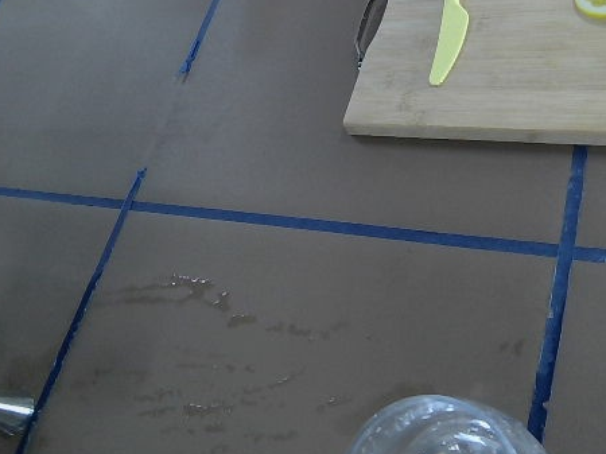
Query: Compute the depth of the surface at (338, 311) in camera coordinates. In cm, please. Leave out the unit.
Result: 46.3
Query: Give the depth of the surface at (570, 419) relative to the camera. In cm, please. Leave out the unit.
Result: 36.5
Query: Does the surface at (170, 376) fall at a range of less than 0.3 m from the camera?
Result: No
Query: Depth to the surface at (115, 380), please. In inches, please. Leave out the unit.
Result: 20.6
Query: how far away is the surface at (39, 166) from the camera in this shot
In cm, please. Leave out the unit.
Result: 69.8
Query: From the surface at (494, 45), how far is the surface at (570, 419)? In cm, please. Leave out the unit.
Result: 28.8
